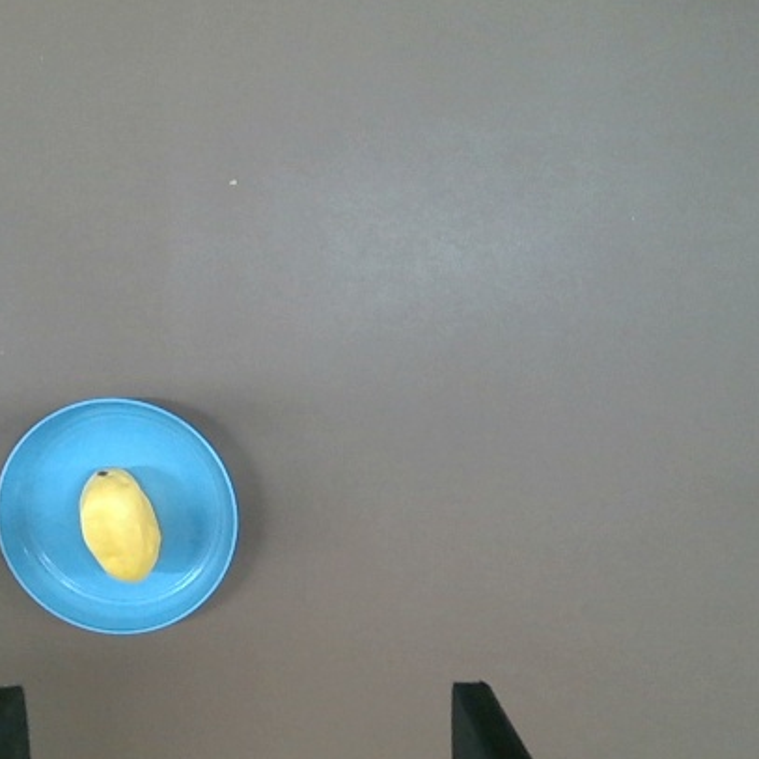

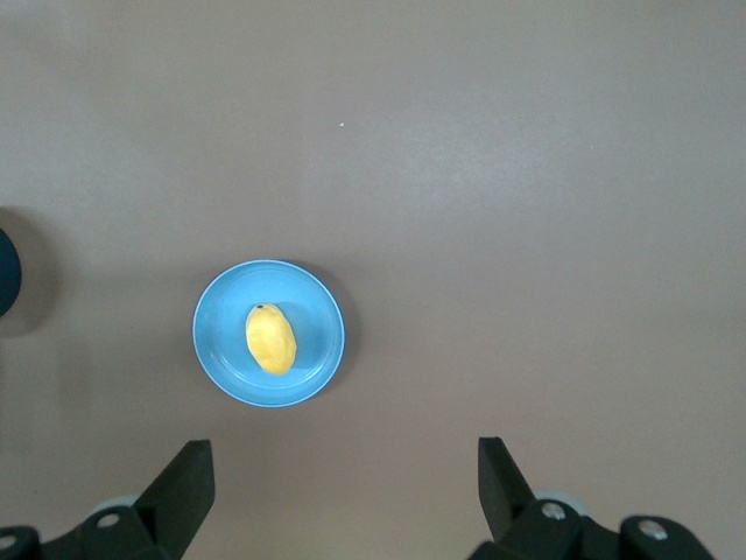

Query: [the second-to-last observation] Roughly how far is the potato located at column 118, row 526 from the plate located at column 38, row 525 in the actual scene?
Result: Roughly 104mm.
